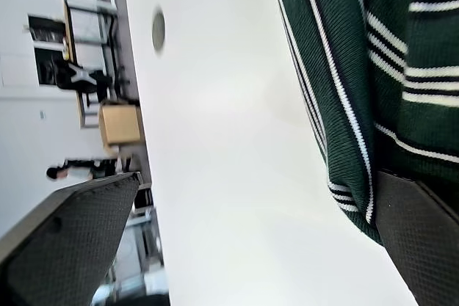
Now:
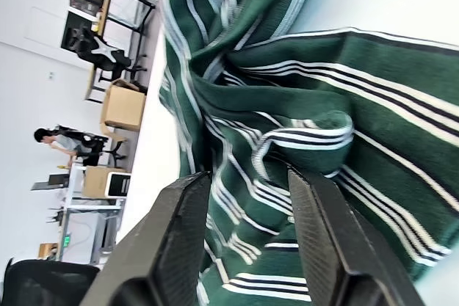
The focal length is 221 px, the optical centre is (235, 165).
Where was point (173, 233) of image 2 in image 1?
on the gripper
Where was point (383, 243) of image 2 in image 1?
on the gripper
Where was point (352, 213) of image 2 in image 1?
on the gripper
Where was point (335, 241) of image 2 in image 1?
on the gripper
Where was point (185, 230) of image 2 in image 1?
on the gripper
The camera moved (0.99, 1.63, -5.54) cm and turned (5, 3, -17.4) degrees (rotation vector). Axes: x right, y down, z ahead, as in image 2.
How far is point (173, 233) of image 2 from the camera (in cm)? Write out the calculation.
In image 1: it moves with the camera, so can't triangulate
Estimated depth ≈ 6.0 cm
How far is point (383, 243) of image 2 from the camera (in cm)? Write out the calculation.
In image 1: it moves with the camera, so can't triangulate
Estimated depth ≈ 5.7 cm
